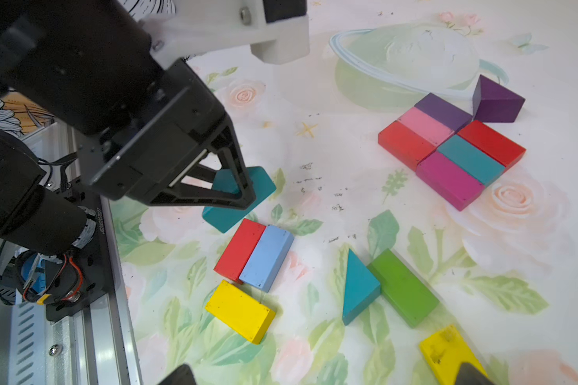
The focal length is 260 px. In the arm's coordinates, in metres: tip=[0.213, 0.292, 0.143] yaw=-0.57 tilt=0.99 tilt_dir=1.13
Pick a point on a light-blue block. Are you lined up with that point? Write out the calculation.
Light-blue block: at (269, 255)
Where the gripper would land if it went straight down: (357, 380)
Error right in the picture ≈ -0.078 m
Error up in the picture ≈ 0.098 m
Picture right, in the arm's axes = (cos(yaw), sin(yaw)) = (cos(-0.57), sin(-0.57)) = (0.842, -0.540)
Picture up, in the arm's axes = (-sin(yaw), cos(yaw)) = (0.540, 0.842)
Move = error right × picture right + error up × picture up = -0.078 × (0.842, -0.540) + 0.098 × (0.540, 0.842) = (-0.013, 0.125) m
New position = tip + move = (0.213, 0.292) + (-0.013, 0.125) = (0.200, 0.417) m
Length of the move = √((-0.013)² + 0.125²) = 0.126 m
Lined up (within 0.02 m)? 0.126 ≥ 0.02, so no
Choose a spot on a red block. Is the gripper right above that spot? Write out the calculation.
Red block: at (240, 248)
Where the gripper would land if it went straight down: (357, 380)
Error right in the picture ≈ -0.109 m
Error up in the picture ≈ 0.107 m
Picture right, in the arm's axes = (cos(yaw), sin(yaw)) = (cos(-0.57), sin(-0.57)) = (0.842, -0.540)
Picture up, in the arm's axes = (-sin(yaw), cos(yaw)) = (0.540, 0.842)
Move = error right × picture right + error up × picture up = -0.109 × (0.842, -0.540) + 0.107 × (0.540, 0.842) = (-0.034, 0.149) m
New position = tip + move = (0.213, 0.292) + (-0.034, 0.149) = (0.179, 0.441) m
Length of the move = √((-0.034)² + 0.149²) = 0.153 m
Lined up (within 0.02 m)? 0.153 ≥ 0.02, so no
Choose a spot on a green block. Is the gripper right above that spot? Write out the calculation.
Green block: at (407, 294)
Where the gripper would land if it went straight down: (357, 380)
Error right in the picture ≈ 0.045 m
Error up in the picture ≈ 0.057 m
Picture right, in the arm's axes = (cos(yaw), sin(yaw)) = (cos(-0.57), sin(-0.57)) = (0.842, -0.540)
Picture up, in the arm's axes = (-sin(yaw), cos(yaw)) = (0.540, 0.842)
Move = error right × picture right + error up × picture up = 0.045 × (0.842, -0.540) + 0.057 × (0.540, 0.842) = (0.069, 0.024) m
New position = tip + move = (0.213, 0.292) + (0.069, 0.024) = (0.282, 0.316) m
Length of the move = √(0.069² + 0.024²) = 0.073 m
Lined up (within 0.02 m)? 0.073 ≥ 0.02, so no
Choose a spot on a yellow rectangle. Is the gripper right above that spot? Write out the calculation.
Yellow rectangle: at (232, 306)
Where the gripper would land if it went straight down: (357, 380)
Error right in the picture ≈ -0.108 m
Error up in the picture ≈ 0.054 m
Picture right, in the arm's axes = (cos(yaw), sin(yaw)) = (cos(-0.57), sin(-0.57)) = (0.842, -0.540)
Picture up, in the arm's axes = (-sin(yaw), cos(yaw)) = (0.540, 0.842)
Move = error right × picture right + error up × picture up = -0.108 × (0.842, -0.540) + 0.054 × (0.540, 0.842) = (-0.062, 0.104) m
New position = tip + move = (0.213, 0.292) + (-0.062, 0.104) = (0.151, 0.396) m
Length of the move = √((-0.062)² + 0.104²) = 0.121 m
Lined up (within 0.02 m)? 0.121 ≥ 0.02, so no
